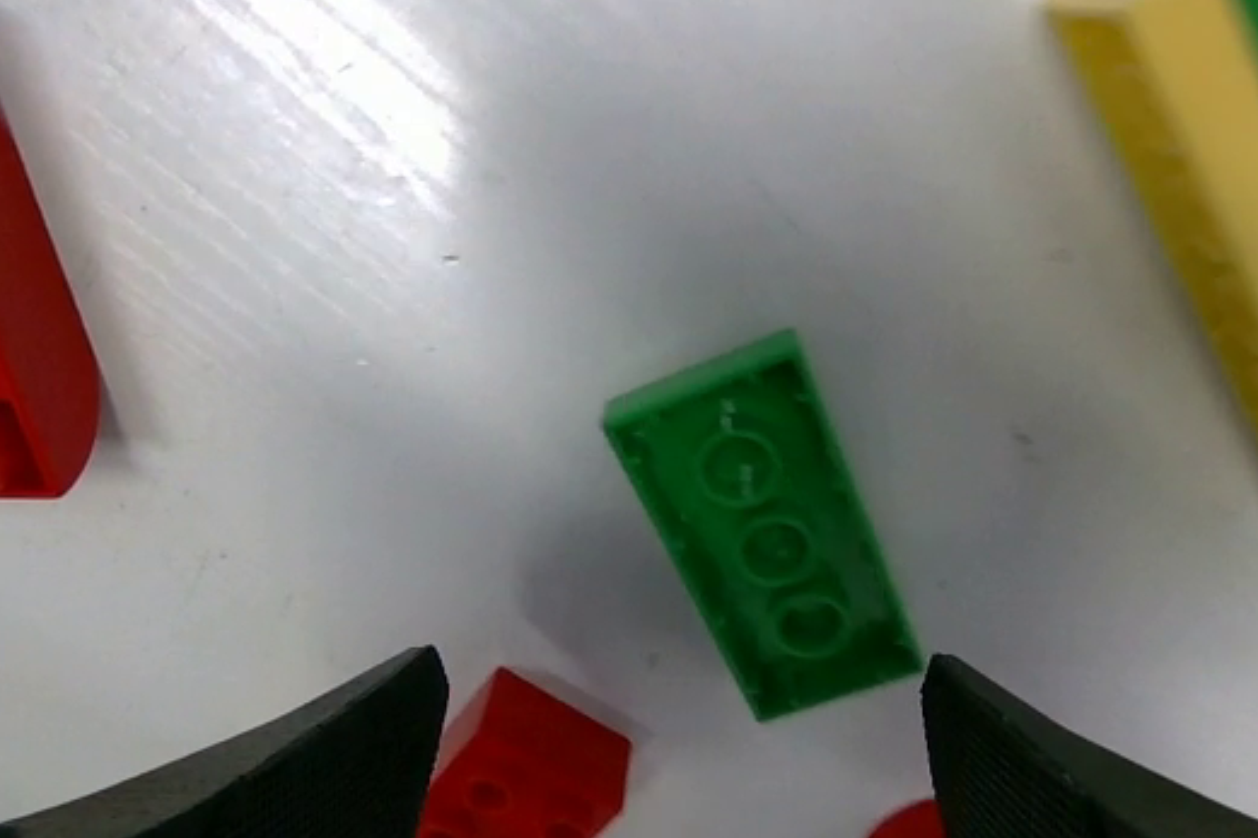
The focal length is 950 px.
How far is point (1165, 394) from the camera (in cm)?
14.7
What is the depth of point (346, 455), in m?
0.155
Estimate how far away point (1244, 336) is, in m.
0.126
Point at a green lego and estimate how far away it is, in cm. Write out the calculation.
Pixel: (727, 445)
Edge pixels: (680, 568), (857, 498)
Span in pixels = √((857 - 680)² + (568 - 498)²) = 190 px
Physical span ≈ 3.0 cm
Depth = focal length · physical span / span in pixels = 950 · 3.0 / 190 = 15.0 cm
